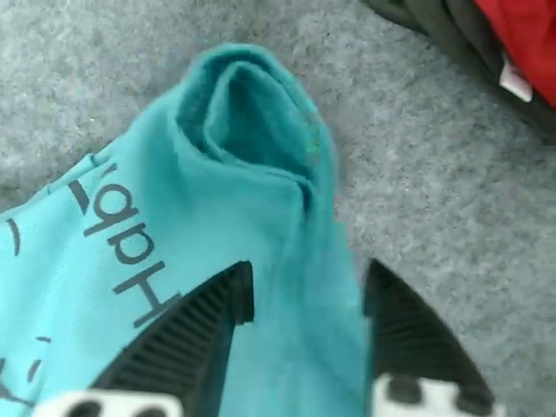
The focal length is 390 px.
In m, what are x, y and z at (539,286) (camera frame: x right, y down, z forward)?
(0.117, 0.034, 0.175)

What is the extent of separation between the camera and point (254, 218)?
150 millimetres

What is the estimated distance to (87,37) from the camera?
160 millimetres

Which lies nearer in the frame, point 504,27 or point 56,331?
point 504,27

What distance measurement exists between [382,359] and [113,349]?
11.0 cm

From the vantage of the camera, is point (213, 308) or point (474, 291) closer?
point (213, 308)

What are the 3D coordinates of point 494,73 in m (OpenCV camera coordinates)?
(0.078, -0.049, 0.141)

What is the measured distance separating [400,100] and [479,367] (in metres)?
0.12

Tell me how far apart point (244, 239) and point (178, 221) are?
2.6 centimetres

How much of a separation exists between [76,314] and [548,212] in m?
0.20

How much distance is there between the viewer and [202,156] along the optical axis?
0.477ft

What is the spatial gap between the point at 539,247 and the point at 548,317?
0.108 feet

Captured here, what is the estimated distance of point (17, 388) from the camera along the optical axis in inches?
6.10

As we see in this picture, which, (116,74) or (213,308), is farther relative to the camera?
(116,74)

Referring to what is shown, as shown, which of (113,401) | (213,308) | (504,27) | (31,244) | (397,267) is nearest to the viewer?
(113,401)

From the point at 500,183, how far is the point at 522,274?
1.66 inches

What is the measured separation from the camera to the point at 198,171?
0.480 ft

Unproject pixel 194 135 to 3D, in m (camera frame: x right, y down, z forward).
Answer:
(-0.031, -0.027, 0.145)

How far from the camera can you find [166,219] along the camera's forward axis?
5.85 inches

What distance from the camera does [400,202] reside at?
17.0 centimetres

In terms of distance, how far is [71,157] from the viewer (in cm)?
16.4

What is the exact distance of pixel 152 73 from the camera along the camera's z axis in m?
0.16

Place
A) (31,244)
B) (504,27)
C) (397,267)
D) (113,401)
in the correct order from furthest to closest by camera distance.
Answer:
(397,267), (31,244), (504,27), (113,401)
